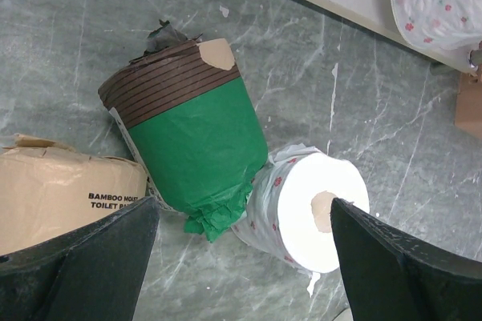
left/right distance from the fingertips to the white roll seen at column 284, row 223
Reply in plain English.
Compared with the fingertips, the white roll seen at column 284, row 223 sits off to the side by 2.2 centimeters right.

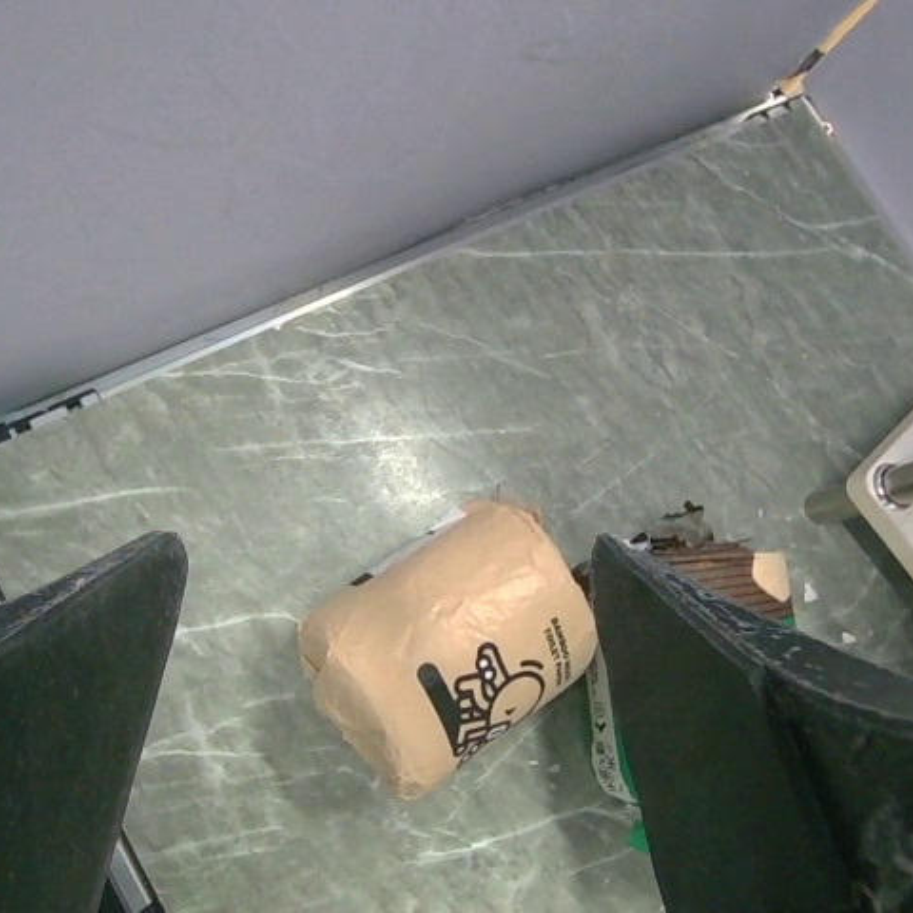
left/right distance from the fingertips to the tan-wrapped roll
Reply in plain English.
Compared with the fingertips, the tan-wrapped roll sits off to the side by 0.5 centimeters right.

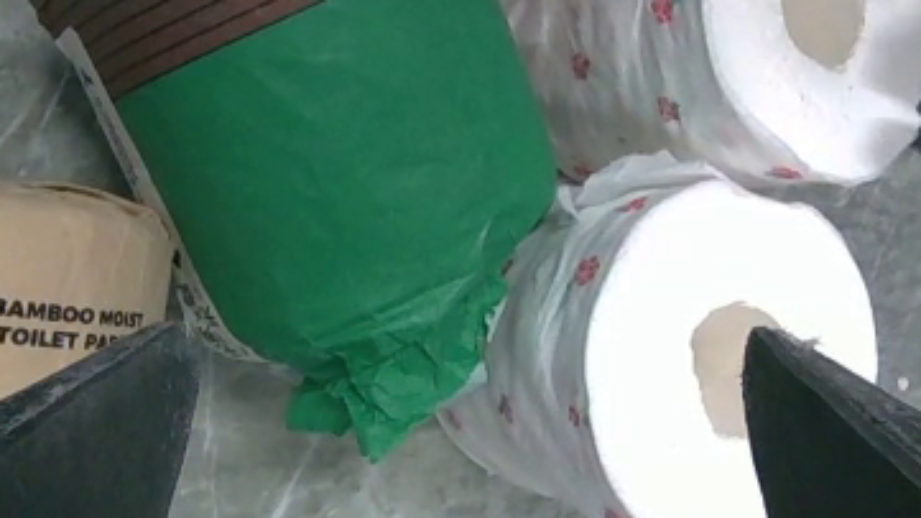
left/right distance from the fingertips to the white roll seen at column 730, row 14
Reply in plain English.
Compared with the fingertips, the white roll seen at column 730, row 14 sits off to the side by 6.0 centimeters right.

